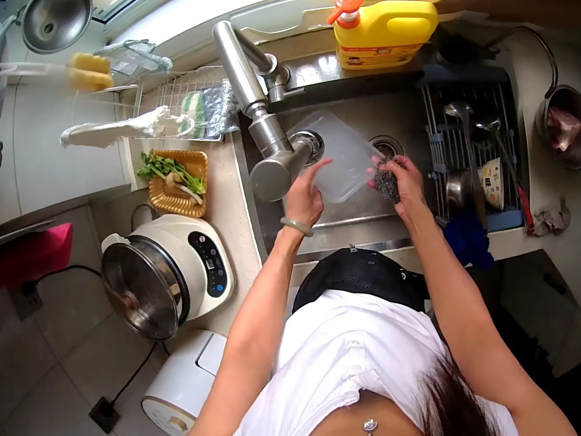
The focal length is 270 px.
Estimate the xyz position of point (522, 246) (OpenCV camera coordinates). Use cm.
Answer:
(57.0, 6.3, 46.8)

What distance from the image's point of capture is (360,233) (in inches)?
29.84

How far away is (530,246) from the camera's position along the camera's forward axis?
46.2 centimetres

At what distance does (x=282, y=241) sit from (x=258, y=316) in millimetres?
141

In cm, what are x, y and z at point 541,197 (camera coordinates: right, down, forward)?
(59.7, -6.1, 42.1)

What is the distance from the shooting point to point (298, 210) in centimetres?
47.6

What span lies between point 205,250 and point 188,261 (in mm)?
47

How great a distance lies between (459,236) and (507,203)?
7.67 inches

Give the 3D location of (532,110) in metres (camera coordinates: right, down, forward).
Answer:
(0.556, -0.275, 0.390)

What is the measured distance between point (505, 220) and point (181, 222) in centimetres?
74.3

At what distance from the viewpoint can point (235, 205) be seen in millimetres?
589

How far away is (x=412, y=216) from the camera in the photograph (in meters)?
0.409

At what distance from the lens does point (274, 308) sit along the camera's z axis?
0.411m

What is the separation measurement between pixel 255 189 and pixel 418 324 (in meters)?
0.361

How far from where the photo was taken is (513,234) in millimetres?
470

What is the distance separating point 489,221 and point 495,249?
77 mm

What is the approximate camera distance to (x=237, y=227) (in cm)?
59.7

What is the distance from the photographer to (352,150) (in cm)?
52.7

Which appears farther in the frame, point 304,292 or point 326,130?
point 326,130
